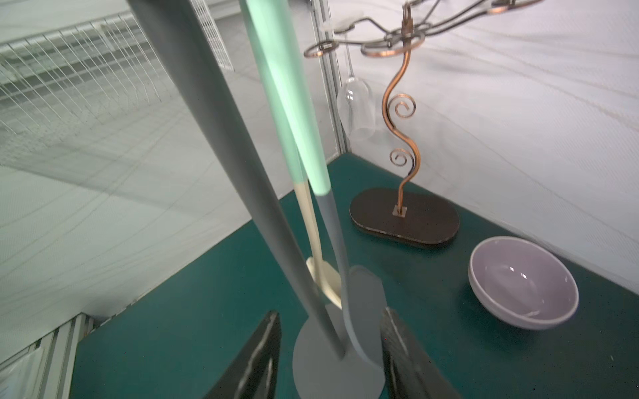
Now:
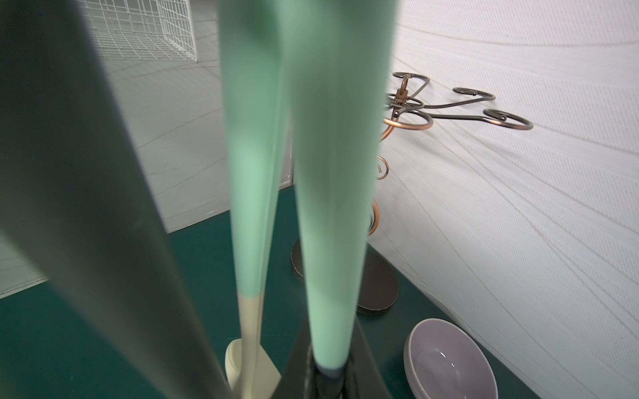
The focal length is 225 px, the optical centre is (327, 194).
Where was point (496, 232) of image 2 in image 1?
[557, 132]
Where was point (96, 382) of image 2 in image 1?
[234, 315]
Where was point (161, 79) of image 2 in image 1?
hidden
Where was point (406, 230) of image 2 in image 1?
[458, 162]
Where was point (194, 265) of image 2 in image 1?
hidden
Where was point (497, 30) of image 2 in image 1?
out of view
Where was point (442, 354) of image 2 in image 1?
[512, 269]
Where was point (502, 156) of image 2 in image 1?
[544, 44]
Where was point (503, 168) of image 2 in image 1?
[549, 57]
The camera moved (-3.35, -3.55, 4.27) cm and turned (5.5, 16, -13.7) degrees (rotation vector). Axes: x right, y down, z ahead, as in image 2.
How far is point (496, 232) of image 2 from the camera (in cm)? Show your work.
In image 1: (557, 132)
Lens distortion: small
Without the rotation = (557, 132) rotated by (-5.5, -16, 13.7) degrees = (458, 202)
Shift in x = 458 - 496 = -38 px
Pixels from centre = 458 - 327 = 131 px
Depth = (focal length × move right - pixels from centre × move ahead) / shift = (225 × (-3.35) - 131 × 4.27) / (-38) = (-753.75 - 559.37) / (-38) = -1313.12 / (-38) = 34.6 cm
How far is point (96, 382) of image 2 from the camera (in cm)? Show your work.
In image 1: (234, 315)
Lens distortion: small, but non-square pixels can throw off triangulation
Estimated depth ≈ 27.9 cm
